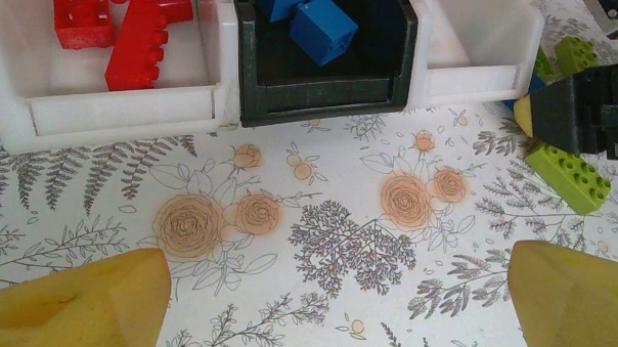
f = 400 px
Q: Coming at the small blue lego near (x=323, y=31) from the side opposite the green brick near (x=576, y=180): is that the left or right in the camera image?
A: left
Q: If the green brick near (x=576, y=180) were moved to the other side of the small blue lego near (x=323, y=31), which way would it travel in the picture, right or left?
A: left
